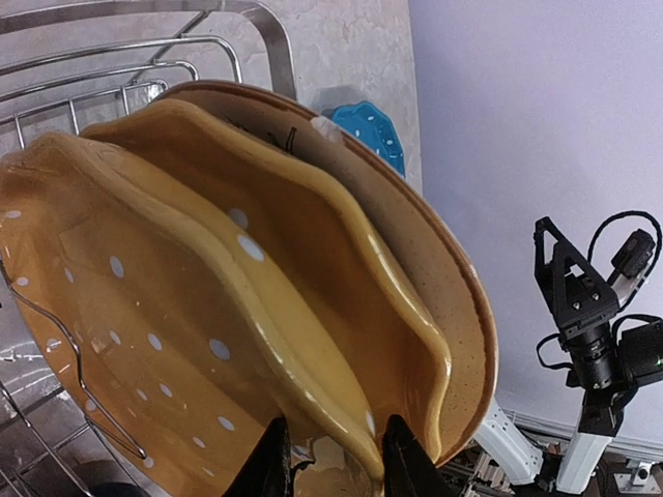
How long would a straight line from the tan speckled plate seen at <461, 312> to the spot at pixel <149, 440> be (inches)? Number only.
6.8
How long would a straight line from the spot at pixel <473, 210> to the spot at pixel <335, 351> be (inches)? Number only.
22.6
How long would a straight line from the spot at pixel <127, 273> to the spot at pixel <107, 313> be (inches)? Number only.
1.5
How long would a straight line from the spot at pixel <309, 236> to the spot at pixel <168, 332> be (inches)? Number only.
2.0
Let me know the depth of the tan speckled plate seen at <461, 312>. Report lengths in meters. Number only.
0.093
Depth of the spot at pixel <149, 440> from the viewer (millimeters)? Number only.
162
